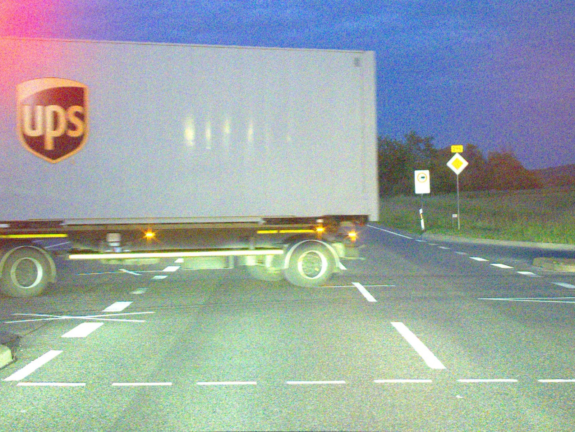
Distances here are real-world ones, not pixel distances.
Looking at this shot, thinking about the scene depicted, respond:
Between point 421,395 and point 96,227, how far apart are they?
11.3 meters

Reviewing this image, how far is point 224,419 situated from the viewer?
8.47m

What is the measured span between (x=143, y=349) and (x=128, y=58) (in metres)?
7.93

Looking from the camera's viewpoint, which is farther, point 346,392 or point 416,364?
point 416,364

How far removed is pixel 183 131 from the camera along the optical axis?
19.6 meters

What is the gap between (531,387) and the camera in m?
9.93

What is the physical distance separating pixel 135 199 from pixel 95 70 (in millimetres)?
2085

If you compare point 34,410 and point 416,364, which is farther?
point 416,364

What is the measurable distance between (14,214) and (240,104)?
4.02 metres

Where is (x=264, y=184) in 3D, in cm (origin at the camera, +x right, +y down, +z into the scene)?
(-38, -50, 2008)

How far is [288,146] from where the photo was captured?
20.2 metres

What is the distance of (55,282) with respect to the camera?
63.0ft

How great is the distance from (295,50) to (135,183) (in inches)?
137

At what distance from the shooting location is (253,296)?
756 inches

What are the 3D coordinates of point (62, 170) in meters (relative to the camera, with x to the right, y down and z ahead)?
(-3.46, -0.70, 18.90)

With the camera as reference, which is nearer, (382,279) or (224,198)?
(224,198)

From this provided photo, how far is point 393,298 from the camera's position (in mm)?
18584

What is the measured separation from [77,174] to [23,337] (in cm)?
611

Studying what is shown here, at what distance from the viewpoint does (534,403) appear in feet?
29.7

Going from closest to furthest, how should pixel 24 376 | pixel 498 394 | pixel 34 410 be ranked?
pixel 34 410 → pixel 498 394 → pixel 24 376

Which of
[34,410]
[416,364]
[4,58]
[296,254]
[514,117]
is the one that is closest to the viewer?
[34,410]

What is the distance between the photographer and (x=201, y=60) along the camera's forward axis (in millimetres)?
19687

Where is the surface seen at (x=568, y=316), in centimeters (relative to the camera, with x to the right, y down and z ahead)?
(361, 129, 1587)
